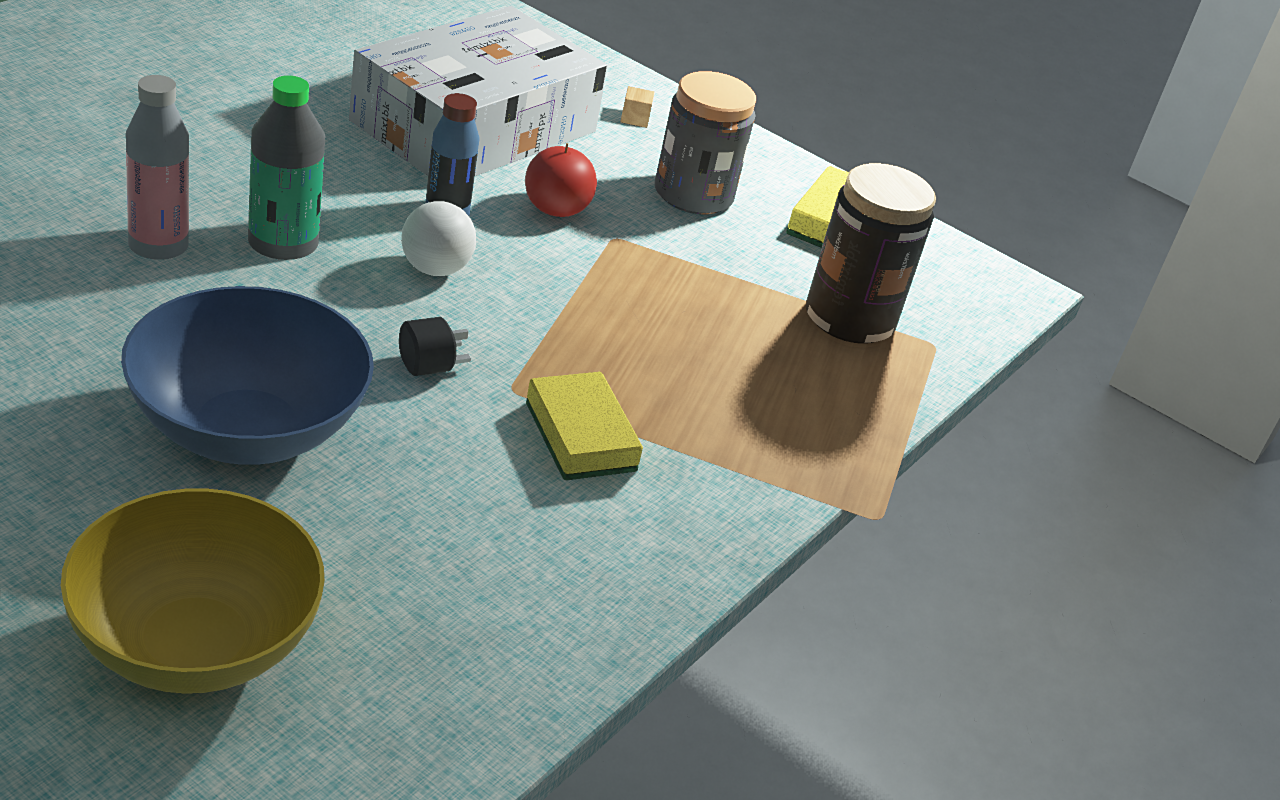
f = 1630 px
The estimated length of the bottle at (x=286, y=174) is seventeen centimetres.
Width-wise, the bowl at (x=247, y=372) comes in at eighteen centimetres.
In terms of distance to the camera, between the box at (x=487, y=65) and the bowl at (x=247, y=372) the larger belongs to the box.
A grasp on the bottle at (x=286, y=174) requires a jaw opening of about six centimetres.
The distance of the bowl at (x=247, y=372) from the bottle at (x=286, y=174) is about nineteen centimetres.
